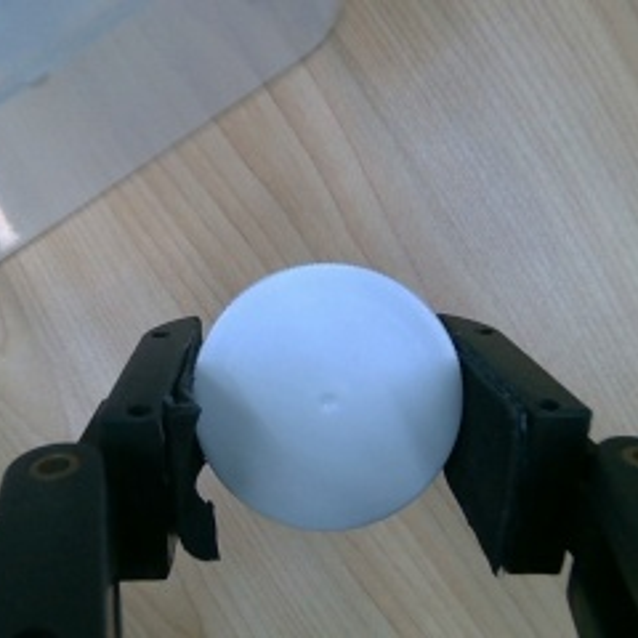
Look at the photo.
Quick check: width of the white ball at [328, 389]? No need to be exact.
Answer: Approximately 4 centimetres.
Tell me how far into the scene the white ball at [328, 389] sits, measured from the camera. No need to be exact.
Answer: Looks like 8 centimetres.
